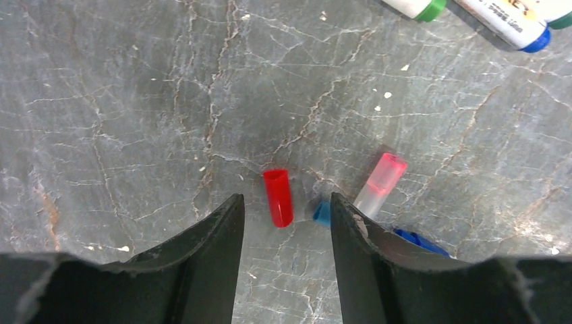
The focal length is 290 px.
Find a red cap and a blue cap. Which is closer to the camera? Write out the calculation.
Red cap: at (274, 177), depth ≈ 15.1 cm
Blue cap: at (541, 43), depth ≈ 11.1 cm
Comparison: 11.1 < 15.1
Closer: blue cap
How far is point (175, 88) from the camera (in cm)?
14.2
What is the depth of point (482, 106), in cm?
13.2
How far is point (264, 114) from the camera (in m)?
0.143
